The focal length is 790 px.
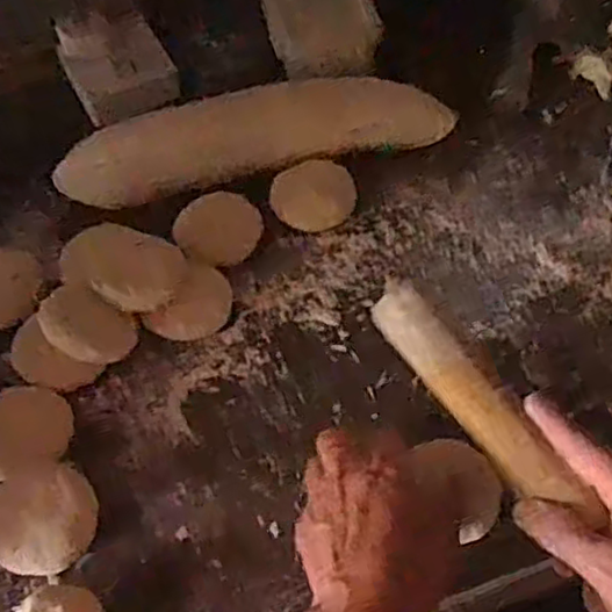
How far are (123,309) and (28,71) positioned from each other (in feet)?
0.934

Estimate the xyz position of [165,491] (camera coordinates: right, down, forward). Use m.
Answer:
(-0.092, 0.121, 0.509)

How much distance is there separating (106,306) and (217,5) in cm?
33.2

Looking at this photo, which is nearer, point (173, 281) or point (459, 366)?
point (459, 366)

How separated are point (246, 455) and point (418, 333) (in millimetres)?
144

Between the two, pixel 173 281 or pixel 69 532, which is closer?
pixel 69 532

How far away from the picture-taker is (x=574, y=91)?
73.2 cm

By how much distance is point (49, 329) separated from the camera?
0.555 meters

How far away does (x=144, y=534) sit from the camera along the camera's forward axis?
48.9cm

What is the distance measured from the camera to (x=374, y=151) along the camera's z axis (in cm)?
67.8

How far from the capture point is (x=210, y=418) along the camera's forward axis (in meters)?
0.543

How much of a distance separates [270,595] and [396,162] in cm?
37.7

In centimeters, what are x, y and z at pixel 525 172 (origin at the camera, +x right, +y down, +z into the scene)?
(18.5, -11.2, 67.2)

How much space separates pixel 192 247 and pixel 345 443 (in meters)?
0.224

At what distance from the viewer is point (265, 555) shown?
482 mm

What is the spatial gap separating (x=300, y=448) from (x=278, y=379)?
58 mm

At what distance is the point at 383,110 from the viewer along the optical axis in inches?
26.60

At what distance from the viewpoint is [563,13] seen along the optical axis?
784 mm

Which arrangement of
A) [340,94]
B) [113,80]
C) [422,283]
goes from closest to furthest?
[422,283] → [340,94] → [113,80]

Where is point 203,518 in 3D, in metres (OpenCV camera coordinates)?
(-0.066, 0.136, 0.498)

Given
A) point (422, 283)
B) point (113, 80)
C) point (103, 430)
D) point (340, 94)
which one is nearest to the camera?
point (103, 430)

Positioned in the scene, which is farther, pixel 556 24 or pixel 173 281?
pixel 556 24

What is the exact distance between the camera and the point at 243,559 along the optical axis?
18.94 inches
